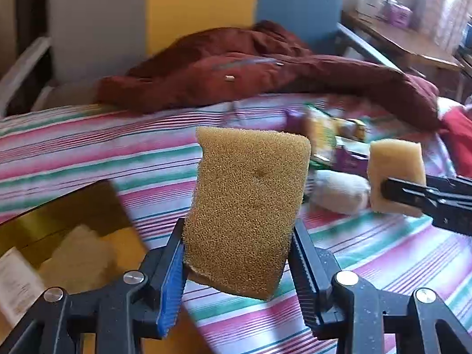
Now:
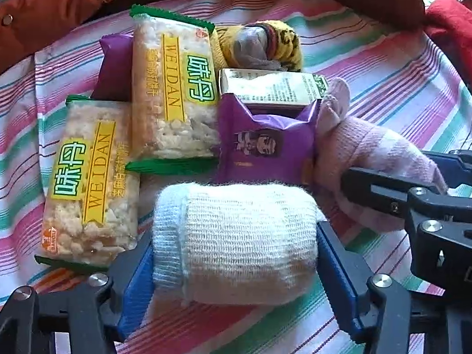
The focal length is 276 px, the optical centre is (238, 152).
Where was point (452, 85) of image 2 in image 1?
[444, 162]
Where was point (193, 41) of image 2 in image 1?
[326, 122]
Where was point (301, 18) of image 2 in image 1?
[367, 119]
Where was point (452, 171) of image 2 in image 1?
moved
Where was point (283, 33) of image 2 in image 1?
[360, 125]
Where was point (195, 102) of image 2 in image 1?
[328, 145]
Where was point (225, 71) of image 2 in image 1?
[338, 137]
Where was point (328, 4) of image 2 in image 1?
[382, 111]
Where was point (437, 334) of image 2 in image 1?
on the gripper
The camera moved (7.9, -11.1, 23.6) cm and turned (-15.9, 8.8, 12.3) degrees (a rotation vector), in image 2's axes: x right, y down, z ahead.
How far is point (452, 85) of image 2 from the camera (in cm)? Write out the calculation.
Match in image 1: (444, 162)
Lens distortion: too large to triangulate
Depth by eye ≈ 23.5 cm
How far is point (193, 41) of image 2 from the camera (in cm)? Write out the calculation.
Match in image 1: (326, 122)
Lens distortion: too large to triangulate
Depth by eye ≈ 16.3 cm
